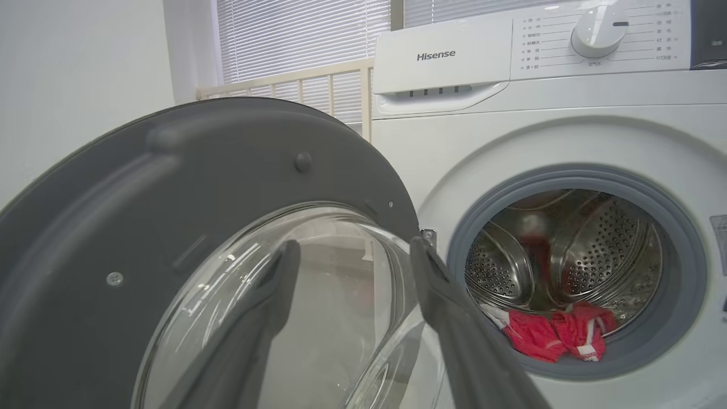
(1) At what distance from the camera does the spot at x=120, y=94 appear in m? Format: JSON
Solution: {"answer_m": 1.10}
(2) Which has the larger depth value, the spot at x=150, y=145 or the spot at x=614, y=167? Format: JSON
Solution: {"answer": "spot at x=614, y=167"}
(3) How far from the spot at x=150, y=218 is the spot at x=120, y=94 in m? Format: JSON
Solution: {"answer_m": 1.39}
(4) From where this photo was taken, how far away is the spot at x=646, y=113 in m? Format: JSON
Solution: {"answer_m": 0.30}
